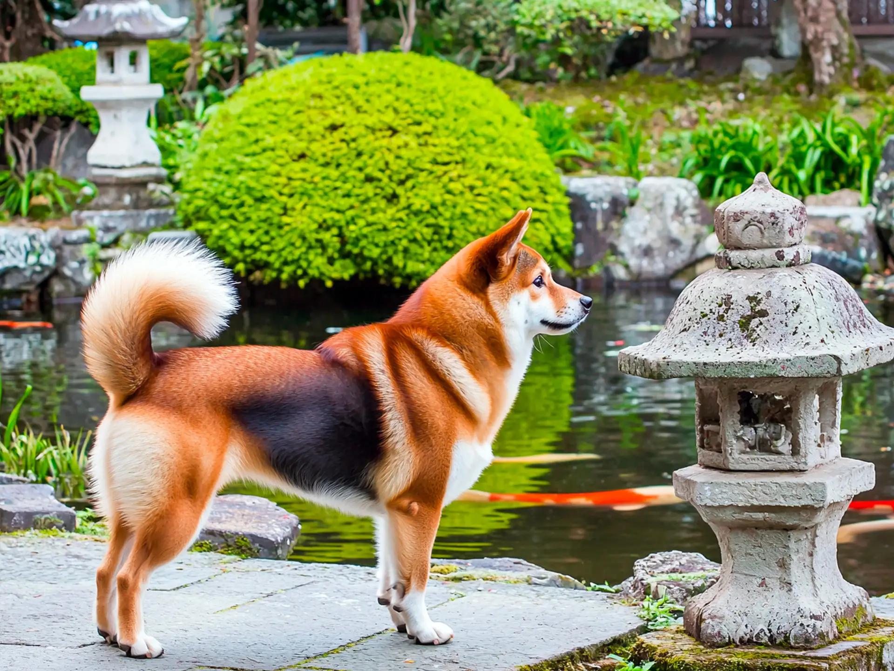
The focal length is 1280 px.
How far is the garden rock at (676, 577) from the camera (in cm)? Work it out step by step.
Opposite edges: (633, 568), (718, 578)
Real span ≈ 28.8 cm
Span in pixels = √((718 - 633)² + (578 - 568)²) = 86 px
Depth = focal length × real span / span in pixels = 1280 × 28.8 / 86 = 428.7 cm
